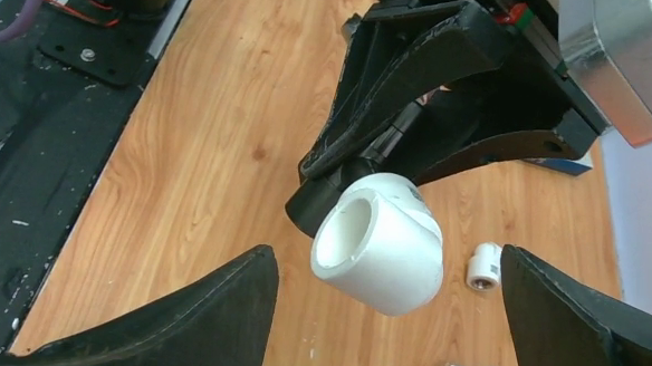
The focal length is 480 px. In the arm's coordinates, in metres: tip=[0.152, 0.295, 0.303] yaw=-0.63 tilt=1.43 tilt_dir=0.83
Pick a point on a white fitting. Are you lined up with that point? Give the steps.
White fitting: pixel (376, 242)
Going straight down, the gripper lands at: (353, 273)
Gap right in the picture ≈ 0.004 m
Gap up in the picture ≈ 0.010 m
Picture right, in the arm's axes = (cos(yaw), sin(yaw)) = (cos(-0.63), sin(-0.63)) = (0.808, -0.589)
Picture up, in the arm's axes = (-sin(yaw), cos(yaw)) = (0.589, 0.808)
Move = gap right * picture right + gap up * picture up = 0.004 * (0.808, -0.589) + 0.010 * (0.589, 0.808) = (0.009, 0.006) m
Target = tip + move = (0.152, 0.295) + (0.009, 0.006) = (0.161, 0.301) m
Distance to move = sqrt(0.009^2 + 0.006^2) = 0.011 m
Lined up (within 0.02 m)? 0.011 < 0.02, so yes
